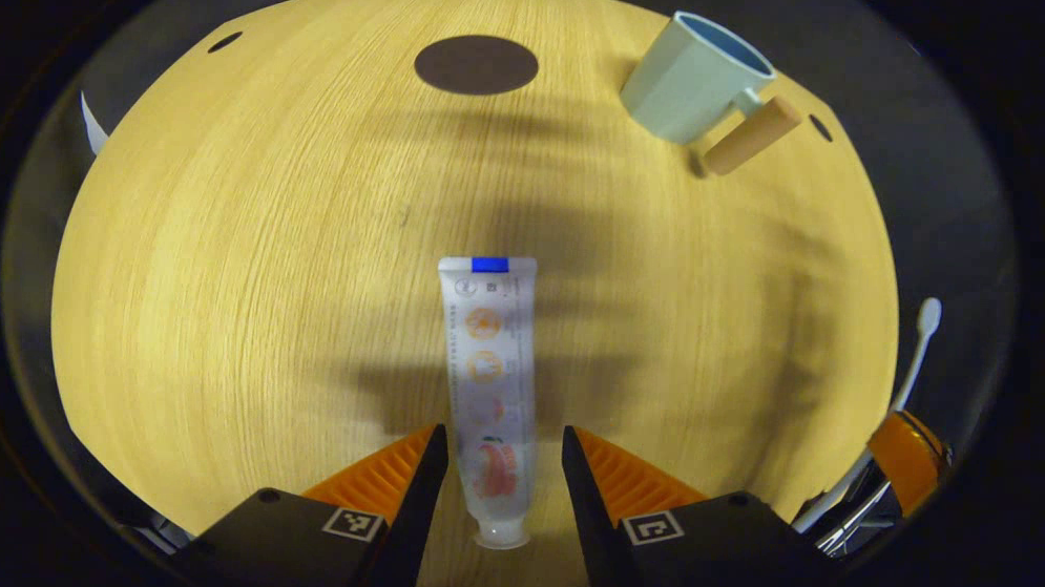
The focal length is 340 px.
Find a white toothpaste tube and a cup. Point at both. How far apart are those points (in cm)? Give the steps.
White toothpaste tube: at (493, 442), depth ~ 14.5 cm
Cup: at (703, 75), depth ~ 14.1 cm
Difference across the image ~ 26.7 cm
Depth difference = 14.5 - 14.1 = 0.4 cm
Distance = sqrt(difference across the image**2 + depth difference**2) = sqrt(26.7**2 + 0.4**2) = 26.7 cm
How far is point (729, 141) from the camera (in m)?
0.167
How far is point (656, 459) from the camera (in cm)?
16.9
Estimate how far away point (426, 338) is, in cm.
16.6
